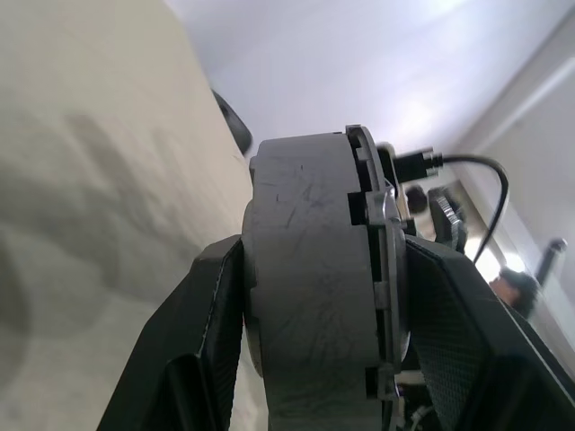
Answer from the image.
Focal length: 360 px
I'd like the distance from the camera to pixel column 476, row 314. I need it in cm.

The depth is 6.3 cm.

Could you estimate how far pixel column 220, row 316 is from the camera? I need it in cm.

7.2 cm or so.

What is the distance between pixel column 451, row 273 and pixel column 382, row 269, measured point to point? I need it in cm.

Somewhere around 1.6 cm.

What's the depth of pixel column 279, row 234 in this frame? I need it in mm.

Its depth is about 86 mm.

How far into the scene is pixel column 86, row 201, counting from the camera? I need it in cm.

It's roughly 20.8 cm from the lens.

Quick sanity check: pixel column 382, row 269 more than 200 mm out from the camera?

No

